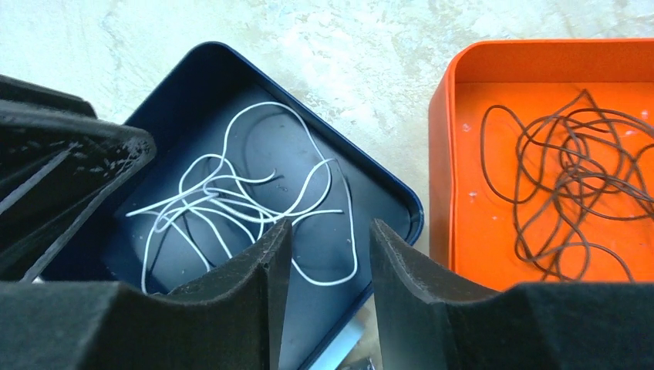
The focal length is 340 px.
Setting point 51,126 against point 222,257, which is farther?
point 222,257

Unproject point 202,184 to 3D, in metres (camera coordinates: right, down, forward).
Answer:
(-0.101, -0.005, 0.257)

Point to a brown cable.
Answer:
[574,186]

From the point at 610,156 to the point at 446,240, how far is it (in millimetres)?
146

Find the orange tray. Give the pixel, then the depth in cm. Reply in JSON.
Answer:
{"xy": [441, 154], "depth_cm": 21.3}

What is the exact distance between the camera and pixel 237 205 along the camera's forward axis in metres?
0.251

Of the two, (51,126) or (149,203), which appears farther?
(149,203)

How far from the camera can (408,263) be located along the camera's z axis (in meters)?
0.092

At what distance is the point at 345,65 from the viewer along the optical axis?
264 millimetres

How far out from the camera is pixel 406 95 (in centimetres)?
25.6

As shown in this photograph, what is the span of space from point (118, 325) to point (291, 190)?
0.709 feet

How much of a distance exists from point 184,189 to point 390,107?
0.170 metres

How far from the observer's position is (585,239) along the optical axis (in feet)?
0.738

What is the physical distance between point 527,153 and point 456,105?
0.198ft

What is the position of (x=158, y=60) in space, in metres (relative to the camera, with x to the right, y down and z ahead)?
(-0.147, -0.109, 0.279)

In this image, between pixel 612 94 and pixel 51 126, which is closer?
pixel 51 126

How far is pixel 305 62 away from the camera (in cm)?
26.7

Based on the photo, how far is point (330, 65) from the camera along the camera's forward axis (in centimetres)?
26.5

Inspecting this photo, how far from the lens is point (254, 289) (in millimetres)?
79
